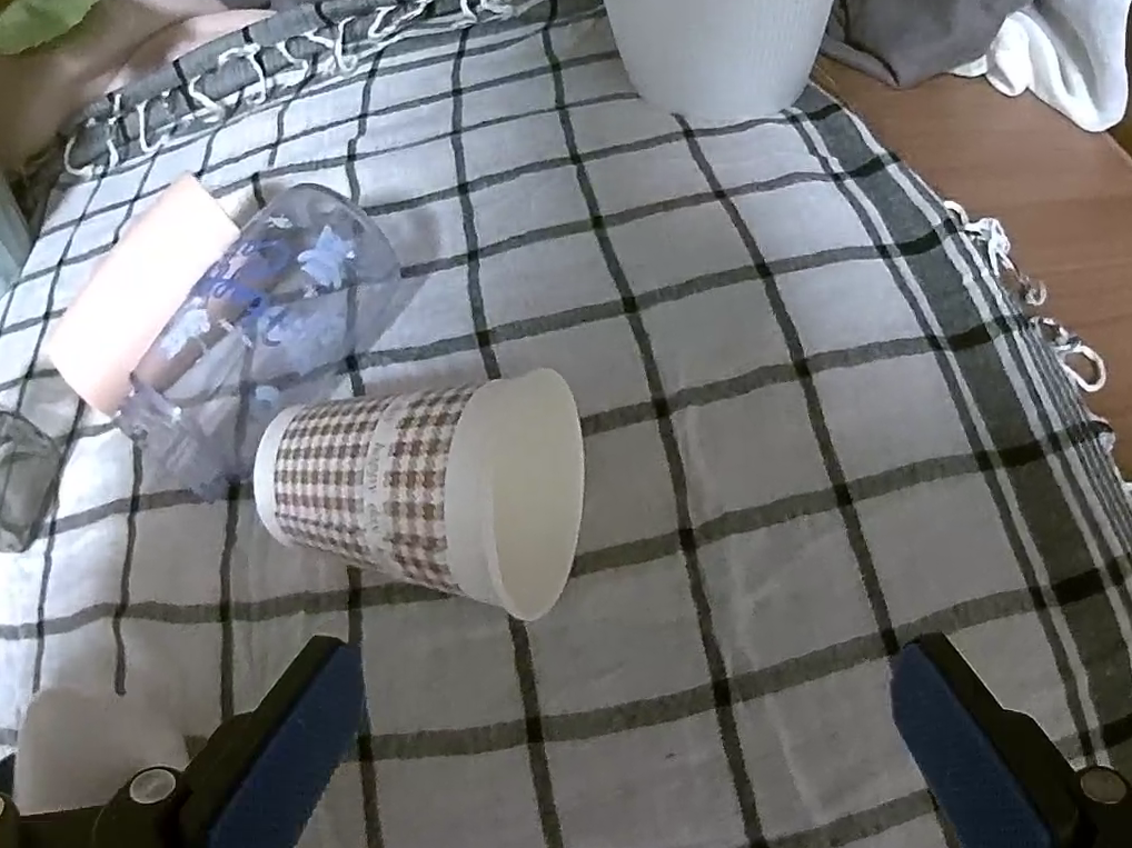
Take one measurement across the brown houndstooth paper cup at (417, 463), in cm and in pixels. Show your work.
Actual size ≈ 5.5 cm
Endpoints: (407, 394), (436, 588)
Size in the image = sqrt((436 - 407)^2 + (588 - 394)^2) = 196 px
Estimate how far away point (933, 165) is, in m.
0.324
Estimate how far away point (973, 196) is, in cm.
31.1
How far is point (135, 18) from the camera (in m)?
0.349
